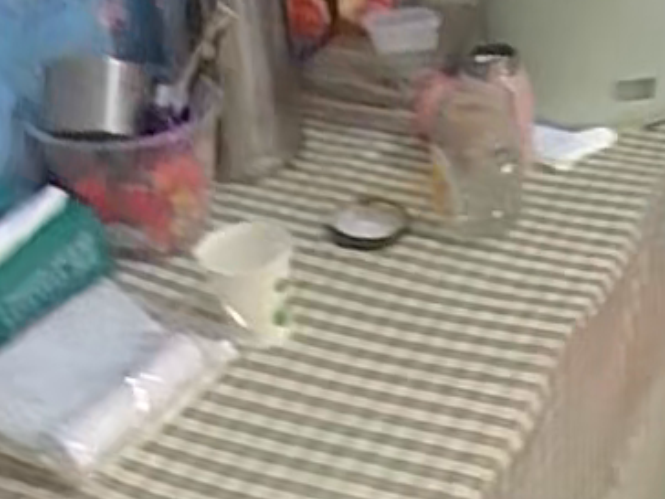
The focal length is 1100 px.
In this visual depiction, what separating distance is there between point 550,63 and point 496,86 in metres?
0.108

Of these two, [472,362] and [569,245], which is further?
[569,245]

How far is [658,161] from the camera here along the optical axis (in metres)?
1.085

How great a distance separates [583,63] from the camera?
109.5 centimetres

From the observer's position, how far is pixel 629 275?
98.6 cm

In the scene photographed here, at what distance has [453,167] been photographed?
1007mm

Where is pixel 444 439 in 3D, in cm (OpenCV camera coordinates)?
(8.1, 13.8, 78.8)

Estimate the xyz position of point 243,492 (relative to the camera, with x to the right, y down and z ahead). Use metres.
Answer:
(-0.061, 0.170, 0.778)

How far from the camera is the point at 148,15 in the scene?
1159 mm

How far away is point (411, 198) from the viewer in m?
1.069

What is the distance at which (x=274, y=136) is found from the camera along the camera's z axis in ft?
4.127

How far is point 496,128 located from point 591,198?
0.408 ft

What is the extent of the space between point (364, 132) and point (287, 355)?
1.286ft

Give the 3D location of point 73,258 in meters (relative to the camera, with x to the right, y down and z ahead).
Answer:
(-0.213, 0.009, 0.965)

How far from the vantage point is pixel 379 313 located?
931 mm

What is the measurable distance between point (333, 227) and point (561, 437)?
0.982 ft

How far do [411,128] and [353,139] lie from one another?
0.225 feet

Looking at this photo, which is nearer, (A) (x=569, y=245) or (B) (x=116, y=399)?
(B) (x=116, y=399)

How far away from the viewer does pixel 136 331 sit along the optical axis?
892mm

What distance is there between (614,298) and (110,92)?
0.482m
